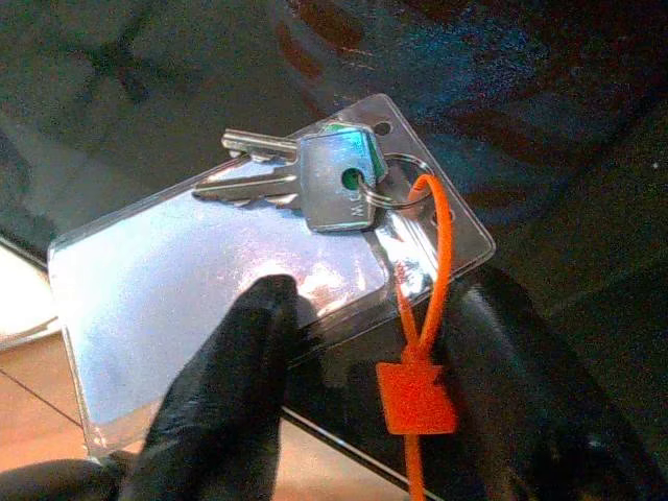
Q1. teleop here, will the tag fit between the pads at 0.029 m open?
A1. Yes

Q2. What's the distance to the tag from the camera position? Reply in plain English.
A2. Approximately 0.084 m.

